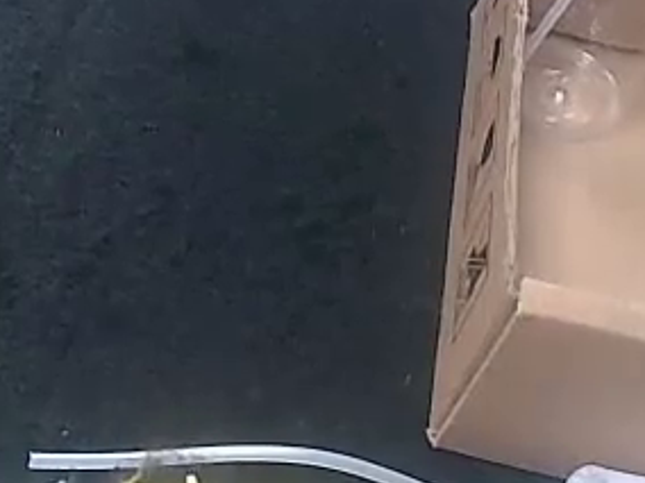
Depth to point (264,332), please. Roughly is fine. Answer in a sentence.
Relative to the camera, point (264,332) sits at a depth of 24 cm.
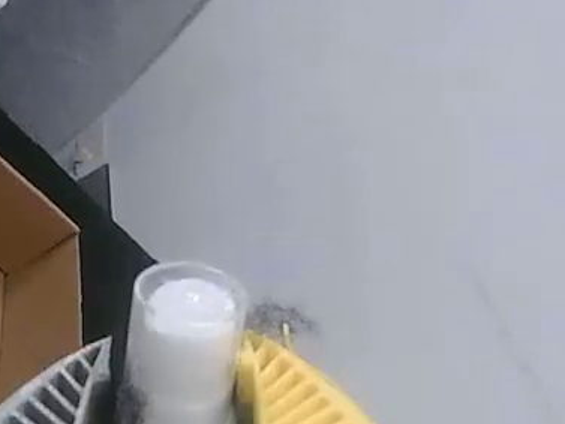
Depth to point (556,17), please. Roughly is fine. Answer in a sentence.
Relative to the camera, point (556,17) sits at a depth of 102 cm.
